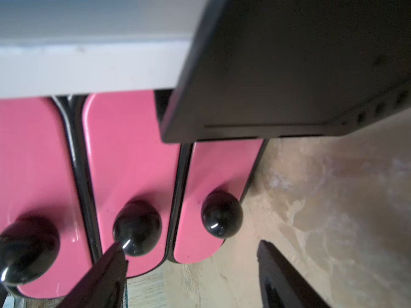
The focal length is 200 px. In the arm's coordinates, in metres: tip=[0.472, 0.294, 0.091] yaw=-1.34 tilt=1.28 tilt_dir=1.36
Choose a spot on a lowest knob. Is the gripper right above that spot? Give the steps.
Lowest knob: at (221, 214)
Where the gripper would land: (312, 232)
Gap right in the picture ~ -0.038 m
Gap up in the picture ~ 0.001 m
Picture right, in the arm's axes = (cos(yaw), sin(yaw)) = (cos(-1.34), sin(-1.34)) = (0.229, -0.973)
Picture up, in the arm's axes = (-sin(yaw), cos(yaw)) = (0.973, 0.229)
Move = gap right * picture right + gap up * picture up = -0.038 * (0.229, -0.973) + 0.001 * (0.973, 0.229) = (-0.008, 0.037) m
New position = tip + move = (0.472, 0.294) + (-0.008, 0.037) = (0.464, 0.331) m
Length of the move = sqrt((-0.008)**2 + 0.037**2) = 0.038 m
Lined up (within 0.02 m)? 0.038 >= 0.02, so no
